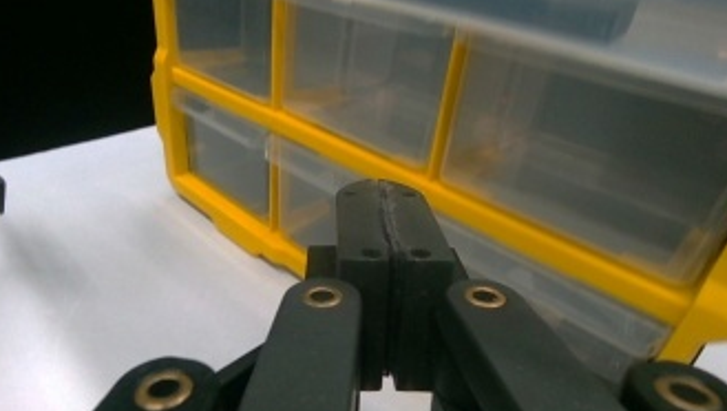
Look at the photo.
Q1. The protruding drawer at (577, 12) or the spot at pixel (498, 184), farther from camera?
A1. The spot at pixel (498, 184).

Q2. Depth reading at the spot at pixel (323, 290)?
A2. Around 8 centimetres.

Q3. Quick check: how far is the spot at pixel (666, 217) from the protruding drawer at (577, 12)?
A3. Around 8 centimetres.

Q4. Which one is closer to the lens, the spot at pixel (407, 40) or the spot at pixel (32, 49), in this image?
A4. The spot at pixel (407, 40).

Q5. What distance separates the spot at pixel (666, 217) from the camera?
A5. Around 18 centimetres.

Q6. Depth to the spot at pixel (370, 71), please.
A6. Around 25 centimetres.

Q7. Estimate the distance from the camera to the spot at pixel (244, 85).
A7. Around 32 centimetres.

